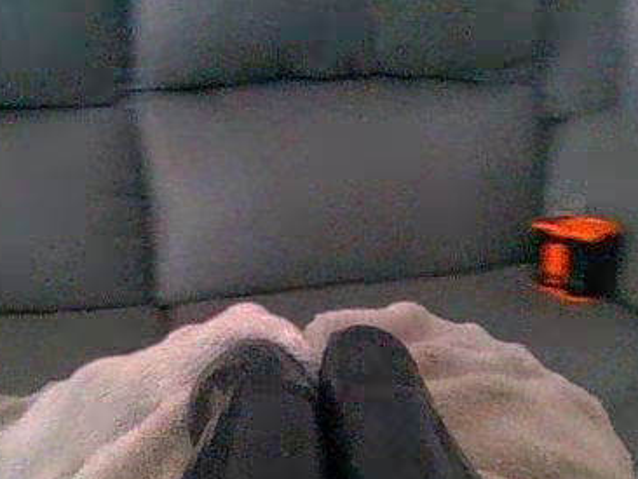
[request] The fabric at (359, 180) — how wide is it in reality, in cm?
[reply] 26.7 centimetres
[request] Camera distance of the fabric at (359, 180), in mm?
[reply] 937 millimetres
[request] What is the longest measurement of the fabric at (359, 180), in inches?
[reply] 21.2 inches
